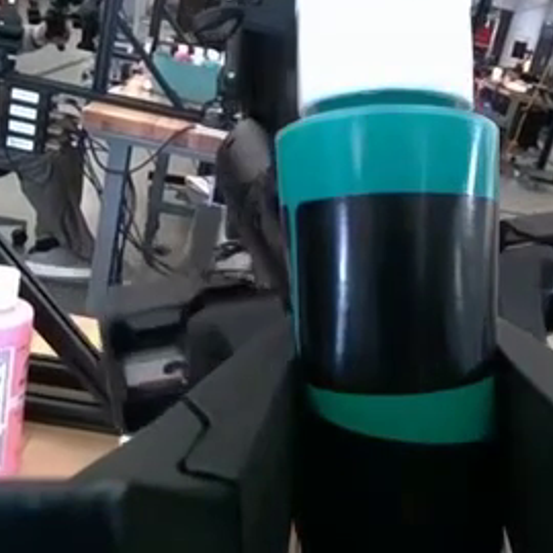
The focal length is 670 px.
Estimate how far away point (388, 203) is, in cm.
8.5
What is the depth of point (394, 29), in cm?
8.8
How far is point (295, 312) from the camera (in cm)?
9.5
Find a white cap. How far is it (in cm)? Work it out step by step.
Pixel: (388, 13)
Edge pixels: (295, 26), (470, 26)
Size in the image = 470 − 295 = 175 px
Real size ≈ 2.5 cm
Distance from the camera = focal length × real size ÷ size in the image = 670 × 2.5 ÷ 175 = 9.6 cm
